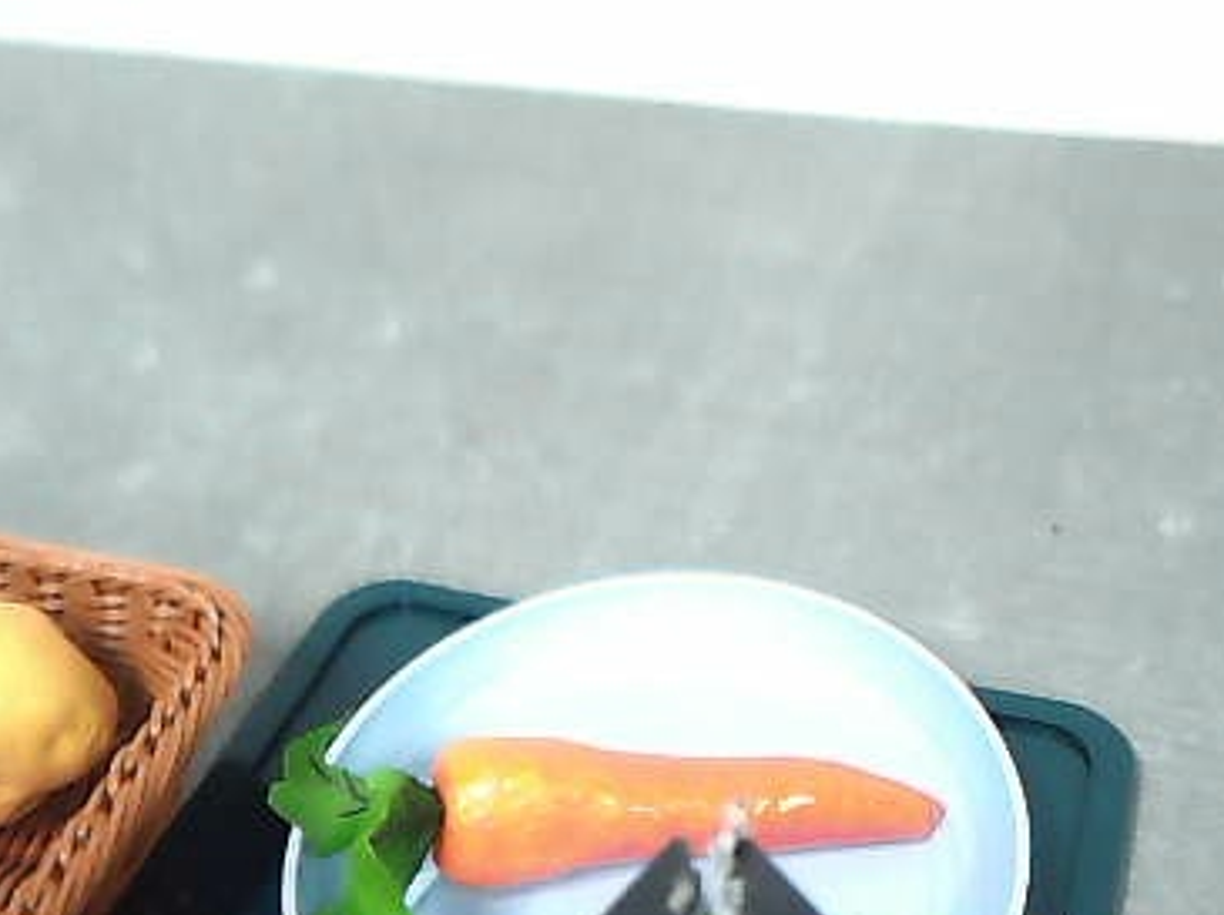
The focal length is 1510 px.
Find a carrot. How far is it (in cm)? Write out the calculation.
Location: (682, 802)
Endpoints: (440, 812), (943, 812)
Size in the image = 943 - 440 = 503 px
True size ≈ 13.7 cm
Distance from the camera = focal length · true size / size in the image = 1510 · 13.7 / 503 = 41.1 cm
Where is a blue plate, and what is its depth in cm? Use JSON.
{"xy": [883, 708], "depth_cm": 44.2}
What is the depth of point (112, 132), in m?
0.785
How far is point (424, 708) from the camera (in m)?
0.446
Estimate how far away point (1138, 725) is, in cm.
45.9
